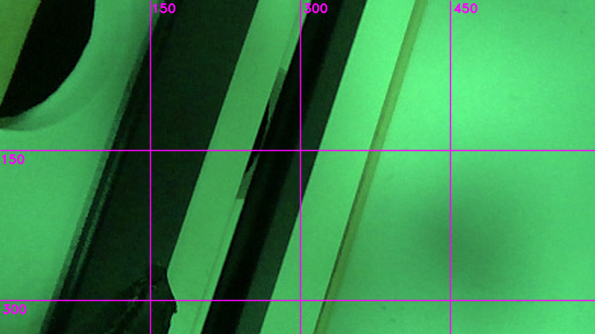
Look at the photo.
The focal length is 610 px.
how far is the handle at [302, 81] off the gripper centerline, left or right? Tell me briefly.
That's 1.8 centimetres left.
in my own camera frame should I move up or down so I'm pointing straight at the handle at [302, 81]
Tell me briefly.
Should be up.
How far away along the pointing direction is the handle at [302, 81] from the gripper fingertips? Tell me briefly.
3.7 centimetres or so.
